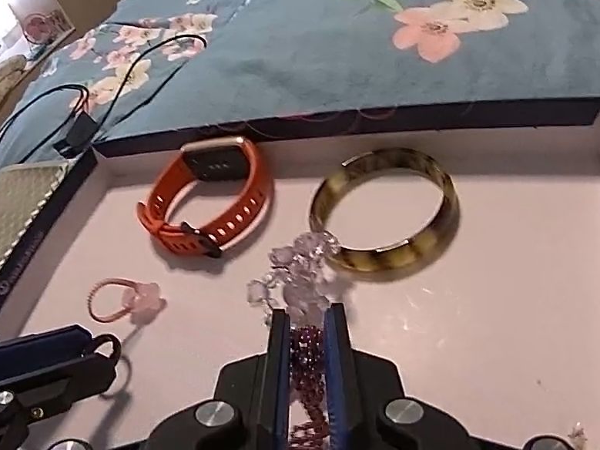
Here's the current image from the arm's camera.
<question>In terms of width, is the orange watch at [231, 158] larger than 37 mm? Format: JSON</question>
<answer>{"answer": true}</answer>
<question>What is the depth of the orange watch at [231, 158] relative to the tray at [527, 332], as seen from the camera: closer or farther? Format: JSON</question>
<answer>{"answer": "farther"}</answer>
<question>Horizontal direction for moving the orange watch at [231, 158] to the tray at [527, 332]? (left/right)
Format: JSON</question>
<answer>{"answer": "right"}</answer>
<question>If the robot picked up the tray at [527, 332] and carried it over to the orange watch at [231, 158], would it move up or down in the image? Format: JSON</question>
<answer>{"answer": "up"}</answer>
